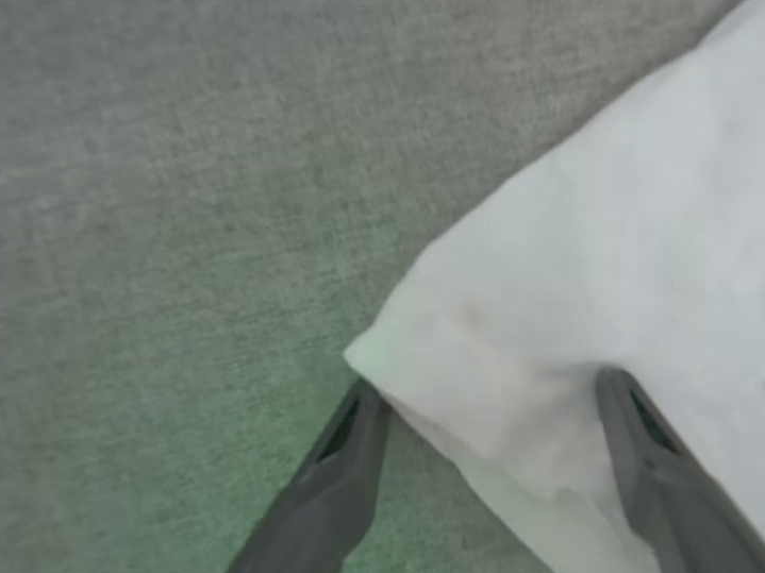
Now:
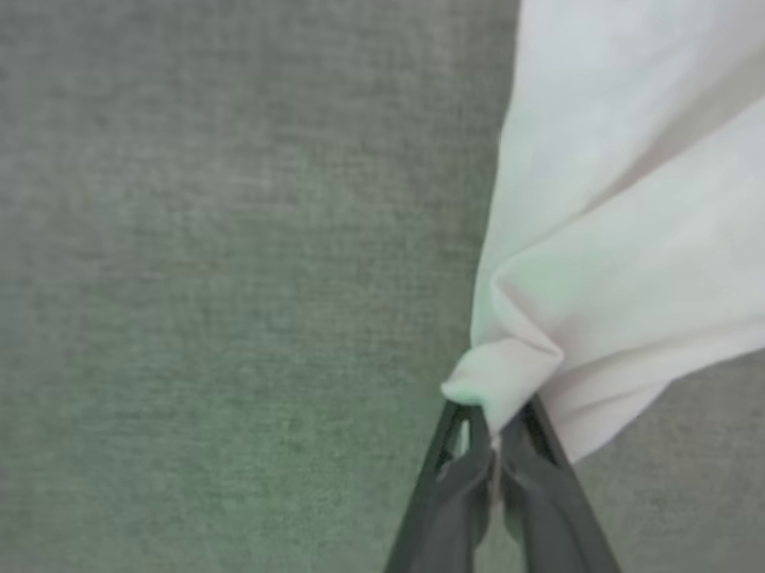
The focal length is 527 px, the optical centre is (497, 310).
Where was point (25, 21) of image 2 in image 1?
out of view
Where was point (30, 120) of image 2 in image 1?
out of view
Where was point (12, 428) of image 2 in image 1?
out of view
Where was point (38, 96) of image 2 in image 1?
out of view
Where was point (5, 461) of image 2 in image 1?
out of view
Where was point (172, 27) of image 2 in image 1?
out of view
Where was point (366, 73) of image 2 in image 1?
out of view
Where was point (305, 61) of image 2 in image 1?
out of view
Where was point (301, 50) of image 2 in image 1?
out of view
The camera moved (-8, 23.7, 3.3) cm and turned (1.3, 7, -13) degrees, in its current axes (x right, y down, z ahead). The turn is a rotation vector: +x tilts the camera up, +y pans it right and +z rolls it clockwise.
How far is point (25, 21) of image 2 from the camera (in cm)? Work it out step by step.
Same point in image 1: out of view, so can't triangulate
Estimated depth ≈ 8.9 cm
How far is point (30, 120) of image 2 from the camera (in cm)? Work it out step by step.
Same point in image 1: out of view, so can't triangulate
Estimated depth ≈ 9.3 cm
